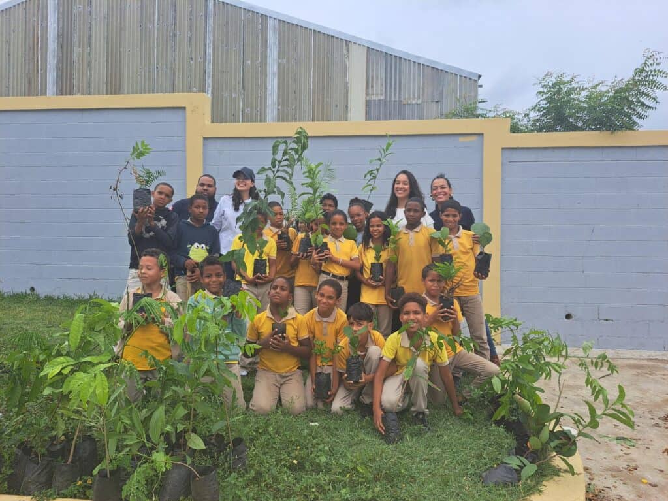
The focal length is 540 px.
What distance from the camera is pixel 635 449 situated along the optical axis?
3829 millimetres

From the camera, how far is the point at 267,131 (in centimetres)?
693

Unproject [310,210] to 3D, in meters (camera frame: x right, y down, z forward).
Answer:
(-0.19, -0.32, 4.29)

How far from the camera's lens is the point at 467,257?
433cm

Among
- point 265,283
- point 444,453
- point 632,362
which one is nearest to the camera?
point 444,453

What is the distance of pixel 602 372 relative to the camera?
5.82m

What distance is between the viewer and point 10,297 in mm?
7263

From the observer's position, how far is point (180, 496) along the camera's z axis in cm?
256

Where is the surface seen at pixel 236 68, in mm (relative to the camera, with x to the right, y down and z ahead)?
(-2010, -3738, 10985)

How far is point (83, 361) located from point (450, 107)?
373 inches

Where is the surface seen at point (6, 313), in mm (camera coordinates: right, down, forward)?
(-3992, 771, 6517)

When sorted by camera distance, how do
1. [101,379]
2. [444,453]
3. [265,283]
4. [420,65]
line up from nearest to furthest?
[101,379] → [444,453] → [265,283] → [420,65]

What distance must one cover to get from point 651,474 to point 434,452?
1504 millimetres

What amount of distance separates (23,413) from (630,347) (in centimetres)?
636

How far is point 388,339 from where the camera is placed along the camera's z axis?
366cm

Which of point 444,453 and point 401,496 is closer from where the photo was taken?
point 401,496

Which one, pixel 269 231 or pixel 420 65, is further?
pixel 420 65

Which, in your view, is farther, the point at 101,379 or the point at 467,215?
the point at 467,215

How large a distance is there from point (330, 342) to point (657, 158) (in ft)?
16.3

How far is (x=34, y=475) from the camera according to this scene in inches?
105

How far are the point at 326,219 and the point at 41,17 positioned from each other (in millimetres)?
10614

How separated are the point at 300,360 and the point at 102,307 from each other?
1852 millimetres

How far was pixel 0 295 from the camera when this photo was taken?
7.29 metres
